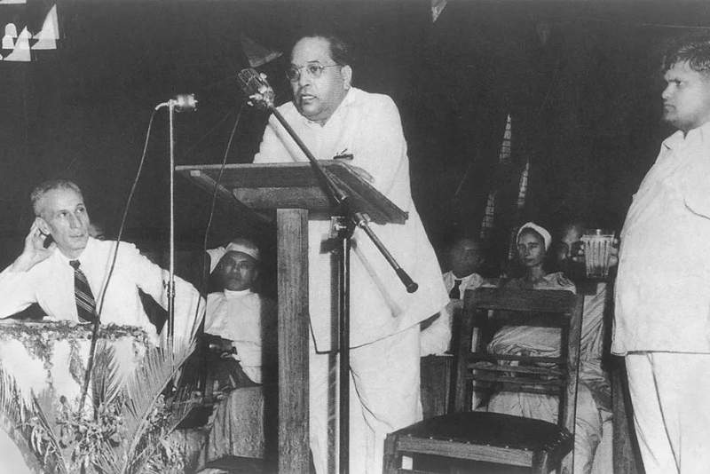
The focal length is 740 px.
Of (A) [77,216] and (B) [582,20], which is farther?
(A) [77,216]

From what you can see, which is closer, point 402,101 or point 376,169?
point 376,169

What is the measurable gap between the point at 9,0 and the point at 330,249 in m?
2.16

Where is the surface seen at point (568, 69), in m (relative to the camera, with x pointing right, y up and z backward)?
(0.94, 0.73, -3.25)

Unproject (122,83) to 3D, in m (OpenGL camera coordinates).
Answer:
(-1.20, 0.79, -3.82)

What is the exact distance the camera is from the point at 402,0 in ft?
11.1

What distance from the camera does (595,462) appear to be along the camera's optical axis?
10.2 feet

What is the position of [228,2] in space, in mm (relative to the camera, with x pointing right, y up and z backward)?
(-620, 1152, -3637)

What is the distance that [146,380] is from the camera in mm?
2799

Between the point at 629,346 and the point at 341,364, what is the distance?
126 cm

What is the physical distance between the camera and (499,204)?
357 centimetres

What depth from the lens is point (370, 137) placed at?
2.89 m

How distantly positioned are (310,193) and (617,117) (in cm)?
167

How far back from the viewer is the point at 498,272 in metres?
3.64

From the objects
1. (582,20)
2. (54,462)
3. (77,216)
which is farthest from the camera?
(77,216)

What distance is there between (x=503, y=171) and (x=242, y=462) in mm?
1754

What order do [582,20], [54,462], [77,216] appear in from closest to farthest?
1. [54,462]
2. [582,20]
3. [77,216]

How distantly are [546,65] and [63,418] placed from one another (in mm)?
2426

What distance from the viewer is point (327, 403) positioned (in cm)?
290

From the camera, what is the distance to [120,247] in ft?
12.4

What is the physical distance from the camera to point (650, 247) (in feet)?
9.09

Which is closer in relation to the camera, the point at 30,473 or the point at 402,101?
the point at 30,473

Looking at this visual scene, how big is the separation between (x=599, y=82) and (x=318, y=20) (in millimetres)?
1268
